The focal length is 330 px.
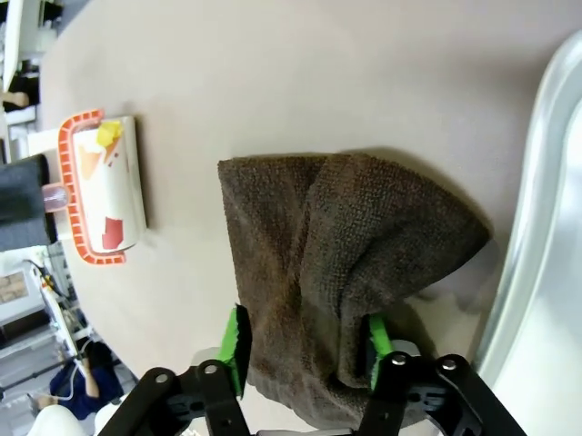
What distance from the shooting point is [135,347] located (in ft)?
1.484

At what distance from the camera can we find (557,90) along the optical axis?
70mm

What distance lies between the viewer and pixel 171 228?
269mm

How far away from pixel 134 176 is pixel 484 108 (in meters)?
0.266

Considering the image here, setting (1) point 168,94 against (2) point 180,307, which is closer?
(1) point 168,94

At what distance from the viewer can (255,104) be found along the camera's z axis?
0.177 meters

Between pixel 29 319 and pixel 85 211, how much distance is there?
17.762ft

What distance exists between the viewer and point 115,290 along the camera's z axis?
1.391 feet

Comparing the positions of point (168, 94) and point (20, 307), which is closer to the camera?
point (168, 94)

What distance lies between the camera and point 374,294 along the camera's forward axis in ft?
0.402

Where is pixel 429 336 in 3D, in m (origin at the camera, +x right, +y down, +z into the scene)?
(0.068, 0.055, 0.147)

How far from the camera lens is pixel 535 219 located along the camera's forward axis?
87 millimetres

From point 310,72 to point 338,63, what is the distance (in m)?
0.016

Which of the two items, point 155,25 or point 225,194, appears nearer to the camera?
point 225,194

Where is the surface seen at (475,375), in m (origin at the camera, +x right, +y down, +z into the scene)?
(0.057, 0.047, 0.085)

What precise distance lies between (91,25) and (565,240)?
46.7cm

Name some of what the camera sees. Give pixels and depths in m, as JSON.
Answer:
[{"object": "cloth", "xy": [346, 255], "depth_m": 0.123}]

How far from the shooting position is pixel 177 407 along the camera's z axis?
88mm
